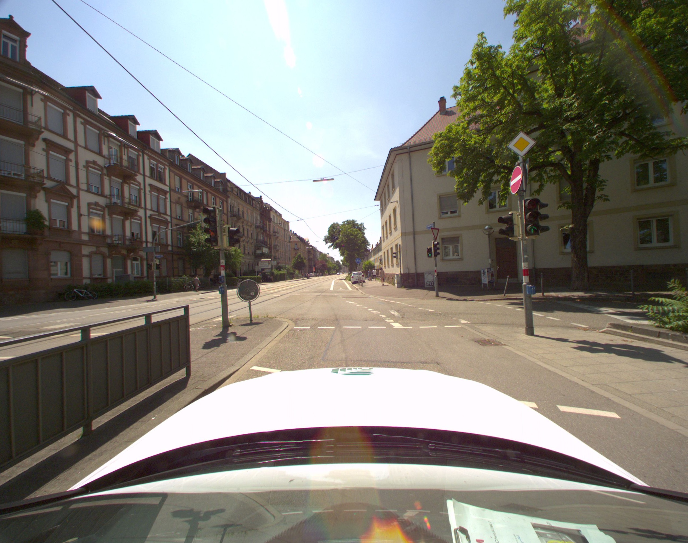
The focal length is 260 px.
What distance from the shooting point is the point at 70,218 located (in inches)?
804

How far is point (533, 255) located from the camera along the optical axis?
1594cm

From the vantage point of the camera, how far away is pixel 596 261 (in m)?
14.4

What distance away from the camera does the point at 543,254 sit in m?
15.7

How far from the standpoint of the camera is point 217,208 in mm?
7207

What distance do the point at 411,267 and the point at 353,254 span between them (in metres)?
30.1

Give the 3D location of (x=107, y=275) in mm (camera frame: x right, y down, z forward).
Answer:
(-22006, 493, 23473)

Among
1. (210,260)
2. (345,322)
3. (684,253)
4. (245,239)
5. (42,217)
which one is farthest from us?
(245,239)

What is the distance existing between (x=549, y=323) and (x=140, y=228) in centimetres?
3473

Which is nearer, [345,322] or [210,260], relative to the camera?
[345,322]

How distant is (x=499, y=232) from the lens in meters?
5.98

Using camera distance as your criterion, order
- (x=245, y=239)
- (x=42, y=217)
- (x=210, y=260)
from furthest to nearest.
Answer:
(x=245, y=239), (x=210, y=260), (x=42, y=217)

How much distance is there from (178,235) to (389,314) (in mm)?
35098

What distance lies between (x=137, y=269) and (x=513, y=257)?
34751 mm

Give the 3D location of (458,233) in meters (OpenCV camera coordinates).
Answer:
(7.64, -2.50, 17.92)

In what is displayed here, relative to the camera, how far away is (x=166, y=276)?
30545 mm

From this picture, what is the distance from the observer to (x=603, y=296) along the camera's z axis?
10.6m

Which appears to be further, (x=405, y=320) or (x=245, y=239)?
(x=245, y=239)

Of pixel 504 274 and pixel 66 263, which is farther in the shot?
pixel 66 263

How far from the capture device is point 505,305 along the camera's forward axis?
32.2ft

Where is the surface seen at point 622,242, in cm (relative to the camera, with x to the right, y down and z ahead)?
(1466, -143, 1379)

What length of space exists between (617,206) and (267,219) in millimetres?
67023

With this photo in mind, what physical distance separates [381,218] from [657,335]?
26.8 meters
